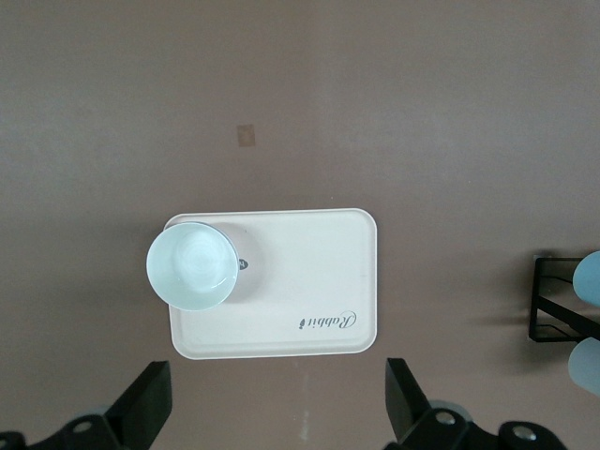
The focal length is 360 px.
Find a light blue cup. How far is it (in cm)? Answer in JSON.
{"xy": [192, 262], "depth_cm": 51.6}
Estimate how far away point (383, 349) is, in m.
0.56
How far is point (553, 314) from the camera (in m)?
0.51
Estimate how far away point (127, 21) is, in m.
0.48
